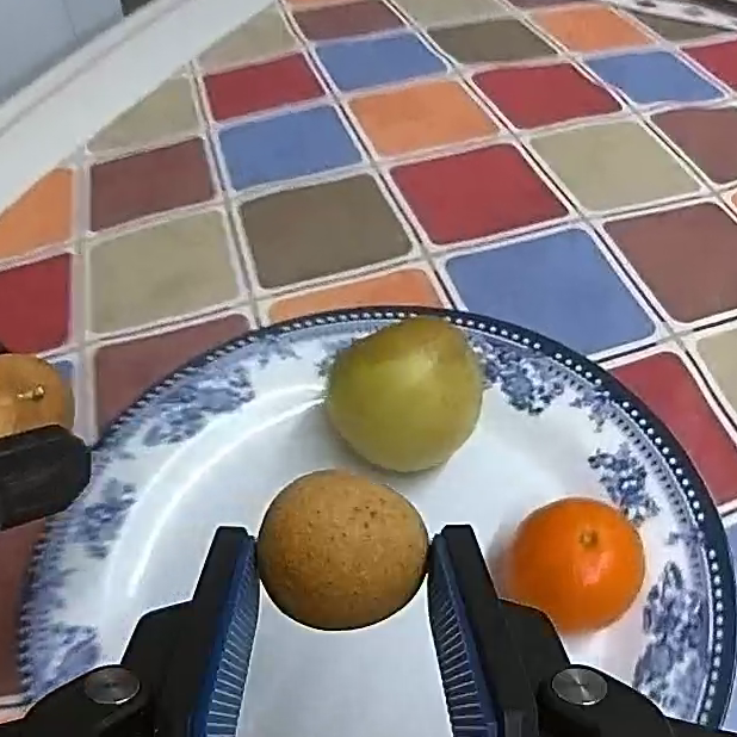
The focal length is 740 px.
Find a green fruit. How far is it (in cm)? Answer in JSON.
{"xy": [407, 386], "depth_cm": 21.7}
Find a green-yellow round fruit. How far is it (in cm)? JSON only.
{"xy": [341, 543], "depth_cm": 11.3}
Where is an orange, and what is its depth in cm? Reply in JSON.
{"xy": [573, 559], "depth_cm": 18.5}
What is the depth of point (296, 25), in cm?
49.4
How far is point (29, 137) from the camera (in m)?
0.436
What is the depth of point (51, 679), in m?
0.197
